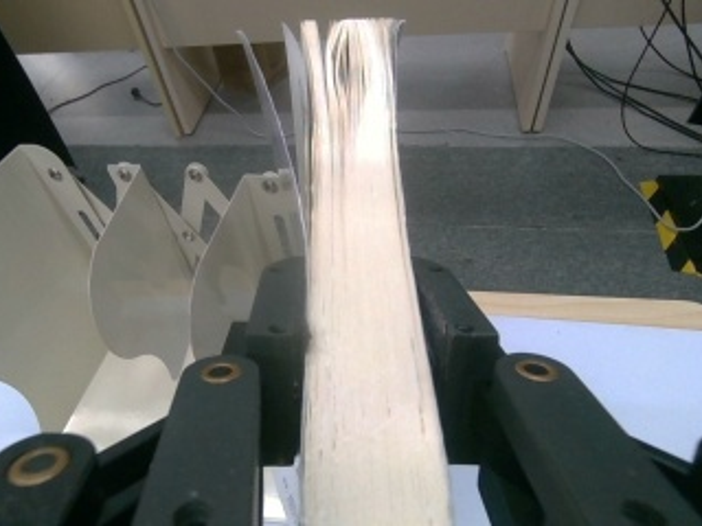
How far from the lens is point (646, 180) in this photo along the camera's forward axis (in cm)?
140.6

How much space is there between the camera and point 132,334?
28.9cm

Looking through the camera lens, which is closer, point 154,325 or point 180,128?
point 154,325

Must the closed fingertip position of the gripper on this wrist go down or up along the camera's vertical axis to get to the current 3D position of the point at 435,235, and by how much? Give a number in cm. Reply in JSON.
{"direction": "up", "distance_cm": 8.1}

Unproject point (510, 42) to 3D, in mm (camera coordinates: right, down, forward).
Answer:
(585, -819, 1819)

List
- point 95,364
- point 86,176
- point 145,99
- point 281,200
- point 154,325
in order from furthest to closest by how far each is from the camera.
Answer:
1. point 145,99
2. point 86,176
3. point 95,364
4. point 154,325
5. point 281,200

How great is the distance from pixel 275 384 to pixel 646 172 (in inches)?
63.76

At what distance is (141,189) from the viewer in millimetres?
277

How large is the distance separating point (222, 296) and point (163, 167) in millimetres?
1471

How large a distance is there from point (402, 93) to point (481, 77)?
0.30 metres

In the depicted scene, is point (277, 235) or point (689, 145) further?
point (689, 145)

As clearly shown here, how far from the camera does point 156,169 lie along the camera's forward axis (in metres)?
1.56

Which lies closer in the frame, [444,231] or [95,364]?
[95,364]

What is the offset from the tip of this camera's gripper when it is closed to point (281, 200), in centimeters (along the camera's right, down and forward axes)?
(-3.9, -4.3, 16.1)

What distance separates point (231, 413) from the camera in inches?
2.33

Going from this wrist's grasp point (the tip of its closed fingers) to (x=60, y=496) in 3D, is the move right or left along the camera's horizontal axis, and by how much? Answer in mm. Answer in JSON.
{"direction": "left", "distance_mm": 29}

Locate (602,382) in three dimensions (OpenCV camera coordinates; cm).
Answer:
(16.9, 8.1, 33.7)

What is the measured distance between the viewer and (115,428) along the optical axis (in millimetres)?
329

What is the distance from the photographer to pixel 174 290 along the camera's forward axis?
0.33 m

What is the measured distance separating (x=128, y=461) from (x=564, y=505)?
52mm

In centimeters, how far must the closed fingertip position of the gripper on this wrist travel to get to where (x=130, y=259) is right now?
21.1

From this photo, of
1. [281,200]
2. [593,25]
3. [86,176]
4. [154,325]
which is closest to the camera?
[281,200]

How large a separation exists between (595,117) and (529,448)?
1.79m

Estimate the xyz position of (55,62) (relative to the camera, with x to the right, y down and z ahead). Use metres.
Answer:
(-1.392, -0.949, 2.122)

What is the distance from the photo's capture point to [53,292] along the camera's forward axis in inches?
12.16

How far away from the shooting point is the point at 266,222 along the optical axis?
28.1 cm

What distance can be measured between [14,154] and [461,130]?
1.50 metres
